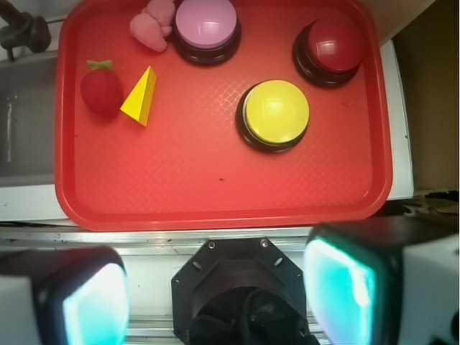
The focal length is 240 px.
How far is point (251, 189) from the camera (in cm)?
29.2
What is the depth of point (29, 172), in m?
0.306
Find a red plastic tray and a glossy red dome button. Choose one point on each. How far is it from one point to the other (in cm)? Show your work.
Red plastic tray: pixel (216, 195), depth: about 29.1 cm
Glossy red dome button: pixel (333, 44), depth: about 26.8 cm
Offset across the image: about 22.6 cm
Depth offset = 29.1 - 26.8 = 2.3 cm
Distance = sqrt(offset across the image^2 + depth offset^2) = sqrt(22.6^2 + 2.3^2) = 22.7 cm
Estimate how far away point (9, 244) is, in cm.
29.7
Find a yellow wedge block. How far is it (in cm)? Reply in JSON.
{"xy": [141, 97], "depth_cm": 26.1}
